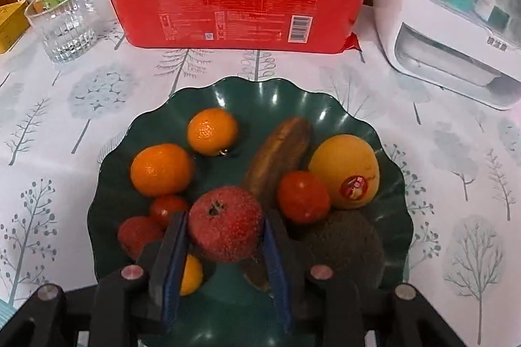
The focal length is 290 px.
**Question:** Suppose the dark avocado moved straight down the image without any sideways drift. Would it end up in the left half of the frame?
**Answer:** no

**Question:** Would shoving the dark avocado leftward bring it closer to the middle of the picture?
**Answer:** yes

